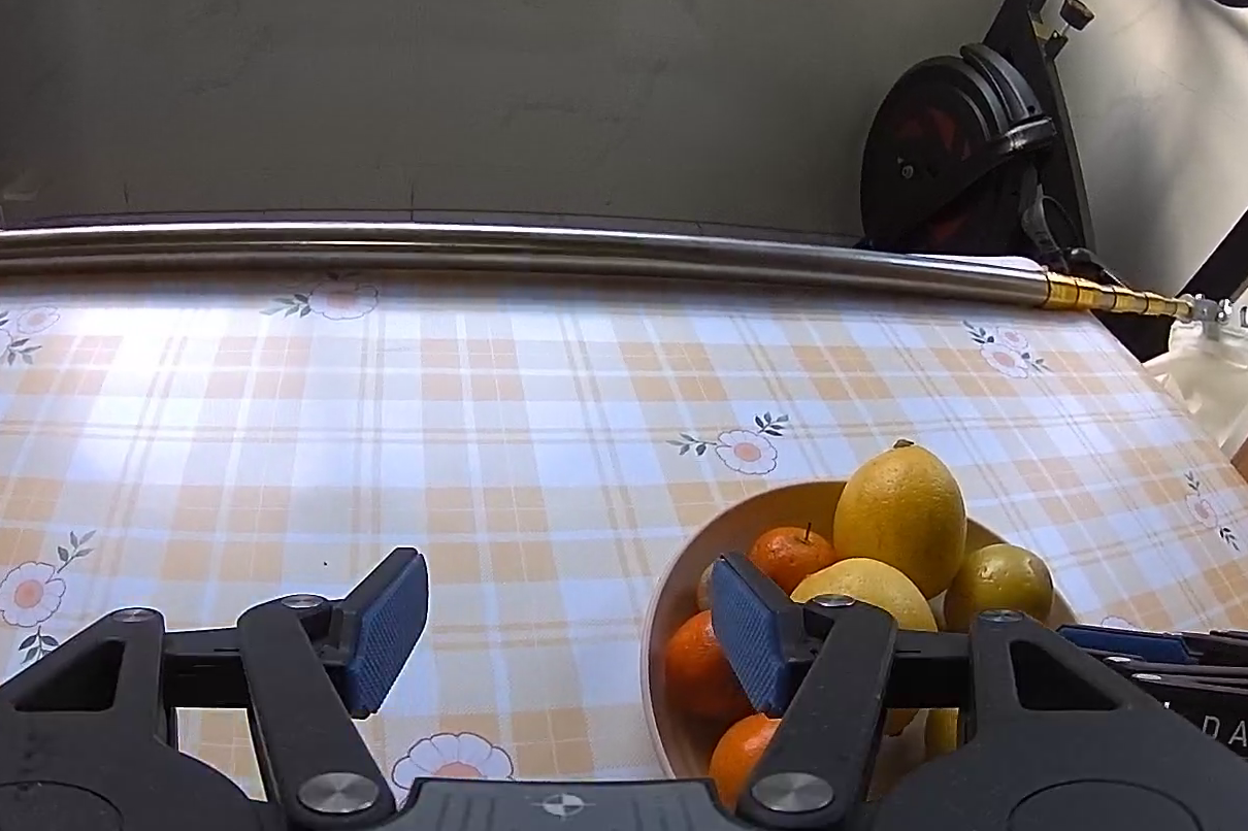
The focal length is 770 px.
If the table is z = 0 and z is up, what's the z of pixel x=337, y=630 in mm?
It's 149 mm up.
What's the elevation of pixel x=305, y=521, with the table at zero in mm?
Its height is 0 mm.
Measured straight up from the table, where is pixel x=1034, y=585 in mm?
It's 47 mm up.
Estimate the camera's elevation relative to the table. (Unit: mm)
It's 240 mm up.
